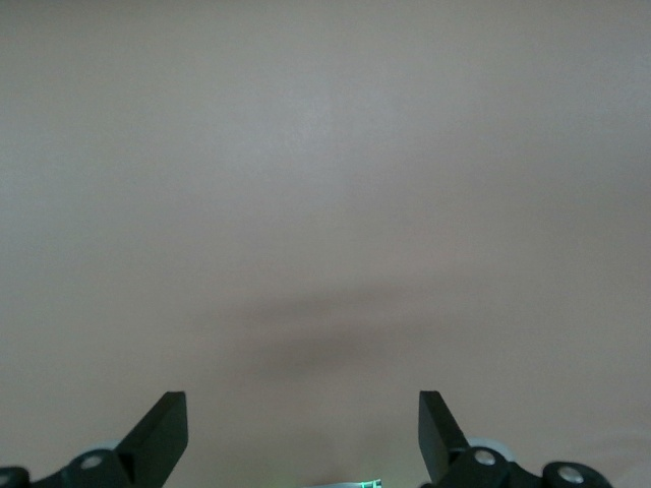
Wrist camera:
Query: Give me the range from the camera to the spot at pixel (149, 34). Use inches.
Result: ~22.2 inches
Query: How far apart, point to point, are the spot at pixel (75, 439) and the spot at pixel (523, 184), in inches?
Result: ~33.1 inches
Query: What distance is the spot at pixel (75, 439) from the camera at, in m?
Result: ~0.658 meters
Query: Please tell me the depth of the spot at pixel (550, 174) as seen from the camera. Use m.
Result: ~0.600 meters
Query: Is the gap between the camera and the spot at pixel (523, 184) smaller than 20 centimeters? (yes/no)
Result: No
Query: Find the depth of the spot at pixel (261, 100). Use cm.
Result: ~58.0 centimeters
